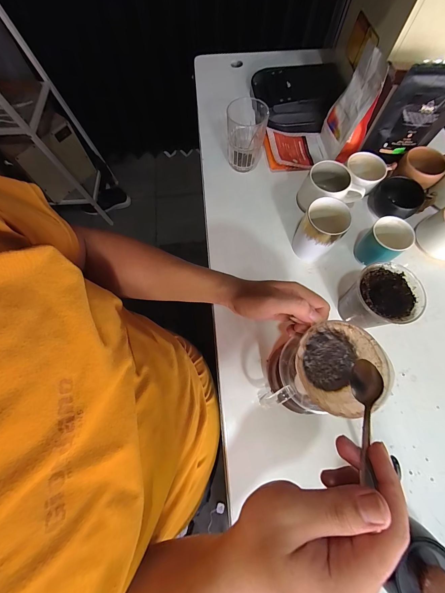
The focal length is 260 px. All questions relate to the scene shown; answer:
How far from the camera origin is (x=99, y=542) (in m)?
0.20

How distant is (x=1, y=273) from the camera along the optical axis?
0.17 meters

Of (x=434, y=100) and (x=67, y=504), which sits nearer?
(x=67, y=504)

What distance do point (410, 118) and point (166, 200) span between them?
1.41 metres

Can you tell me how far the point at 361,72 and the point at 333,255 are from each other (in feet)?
1.10

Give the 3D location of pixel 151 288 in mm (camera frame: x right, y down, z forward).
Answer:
(-96, -14, 353)

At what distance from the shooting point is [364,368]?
25.4cm

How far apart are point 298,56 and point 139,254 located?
2.676 feet

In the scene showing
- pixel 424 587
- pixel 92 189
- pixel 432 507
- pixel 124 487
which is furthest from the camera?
pixel 92 189

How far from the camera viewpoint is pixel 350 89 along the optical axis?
470 mm

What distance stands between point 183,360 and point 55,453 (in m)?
0.19

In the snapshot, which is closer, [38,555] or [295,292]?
[38,555]

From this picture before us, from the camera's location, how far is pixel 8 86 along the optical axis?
989 millimetres

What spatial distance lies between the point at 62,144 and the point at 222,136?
3.301 feet

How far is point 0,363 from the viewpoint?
153mm

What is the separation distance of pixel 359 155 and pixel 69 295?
580mm

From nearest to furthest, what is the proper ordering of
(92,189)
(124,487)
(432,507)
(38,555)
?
(38,555) < (124,487) < (432,507) < (92,189)

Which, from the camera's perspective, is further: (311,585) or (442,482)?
(442,482)

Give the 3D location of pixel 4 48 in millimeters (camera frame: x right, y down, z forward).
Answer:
(-866, -986, 944)

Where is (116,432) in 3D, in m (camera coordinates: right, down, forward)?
(-0.086, 0.108, 0.223)

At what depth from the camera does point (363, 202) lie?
0.54 metres

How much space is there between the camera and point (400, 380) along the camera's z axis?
427 mm

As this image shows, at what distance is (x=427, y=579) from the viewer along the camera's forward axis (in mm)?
284
